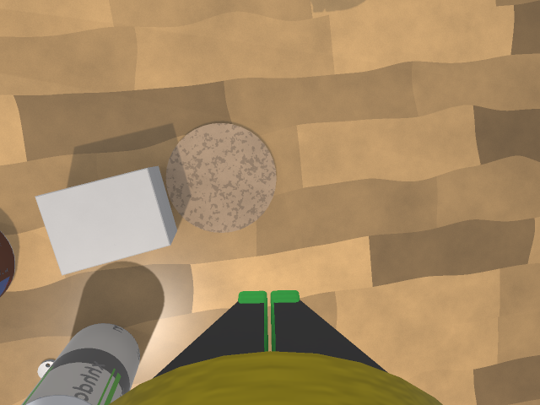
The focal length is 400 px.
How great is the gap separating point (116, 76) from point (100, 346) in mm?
228

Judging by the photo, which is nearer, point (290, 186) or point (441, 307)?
point (290, 186)

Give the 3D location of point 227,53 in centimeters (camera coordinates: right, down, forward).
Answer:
(-3.8, -13.4, 36.3)

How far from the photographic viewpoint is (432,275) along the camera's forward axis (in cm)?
41.7

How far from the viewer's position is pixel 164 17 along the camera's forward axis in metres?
0.352

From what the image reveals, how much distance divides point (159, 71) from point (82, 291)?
210mm

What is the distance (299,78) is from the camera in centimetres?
37.5

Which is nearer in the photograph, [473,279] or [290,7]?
[290,7]

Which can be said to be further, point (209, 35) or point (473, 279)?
point (473, 279)

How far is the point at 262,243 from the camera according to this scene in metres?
0.387

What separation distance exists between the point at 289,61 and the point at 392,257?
217 mm

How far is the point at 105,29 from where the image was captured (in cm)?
34.6

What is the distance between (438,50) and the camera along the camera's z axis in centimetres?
39.1

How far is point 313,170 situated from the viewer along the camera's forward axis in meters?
0.386

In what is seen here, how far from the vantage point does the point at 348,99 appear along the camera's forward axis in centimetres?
38.4

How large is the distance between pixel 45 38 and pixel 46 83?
0.121 feet

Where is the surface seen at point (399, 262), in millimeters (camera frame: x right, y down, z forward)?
(132, 61, 410)

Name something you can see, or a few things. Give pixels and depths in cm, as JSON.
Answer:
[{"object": "can", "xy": [90, 369], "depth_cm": 29.4}, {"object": "coaster", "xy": [221, 177], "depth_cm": 37.0}, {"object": "block", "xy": [108, 219], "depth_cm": 30.0}]
